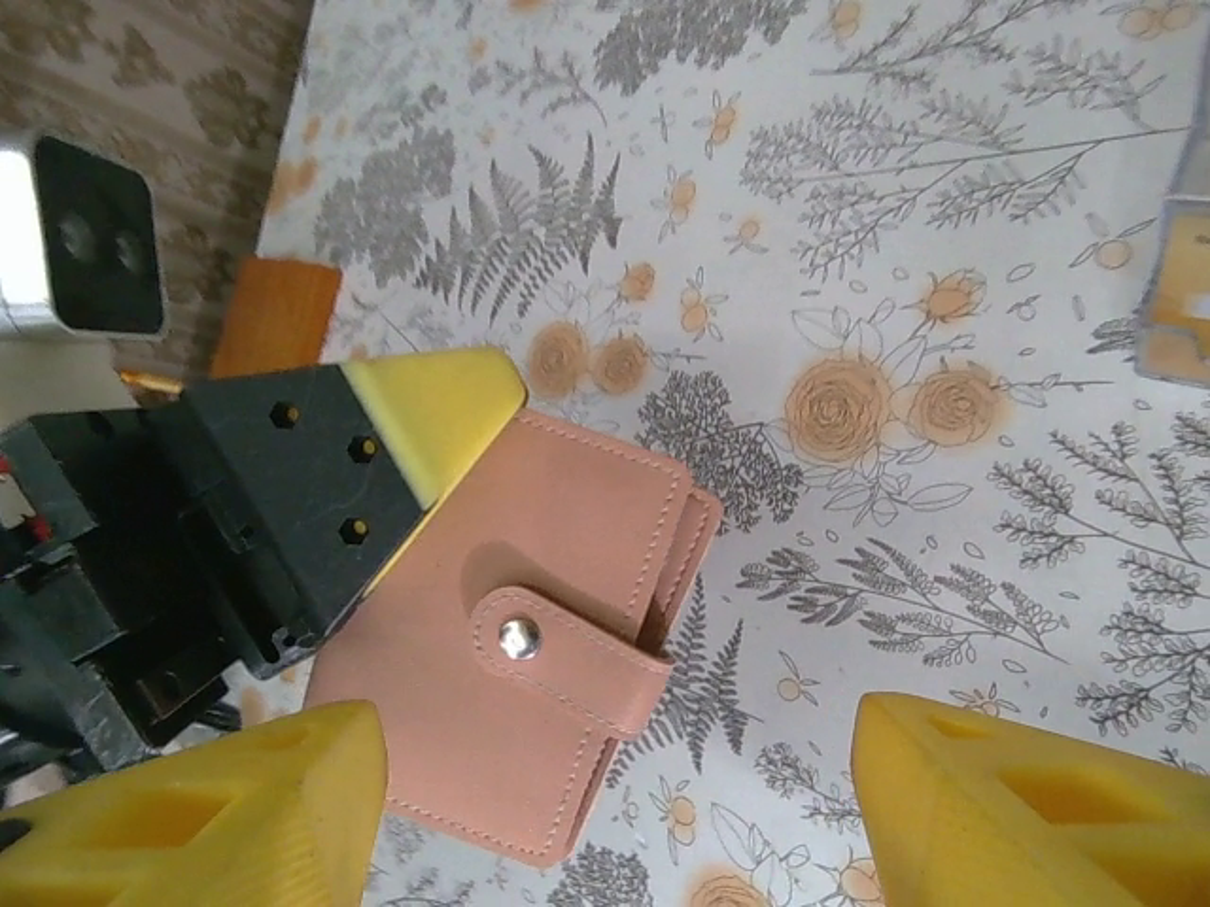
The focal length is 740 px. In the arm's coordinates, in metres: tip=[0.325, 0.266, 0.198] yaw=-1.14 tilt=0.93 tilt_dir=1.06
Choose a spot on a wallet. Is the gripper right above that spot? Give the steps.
Wallet: pixel (551, 643)
Where the gripper would land: (972, 679)
Offset right in the picture ≈ -0.061 m
Offset up in the picture ≈ 0.013 m
Picture right, in the arm's axes = (cos(yaw), sin(yaw)) = (cos(-1.14), sin(-1.14)) = (0.418, -0.909)
Picture up, in the arm's axes = (-sin(yaw), cos(yaw)) = (0.909, 0.418)
Move = offset right * picture right + offset up * picture up = -0.061 * (0.418, -0.909) + 0.013 * (0.909, 0.418) = (-0.014, 0.061) m
New position = tip + move = (0.325, 0.266) + (-0.014, 0.061) = (0.311, 0.327) m
Distance to move = sqrt((-0.014)^2 + 0.061^2) = 0.063 m
Lined up (within 0.02 m)? 0.063 >= 0.02, so no
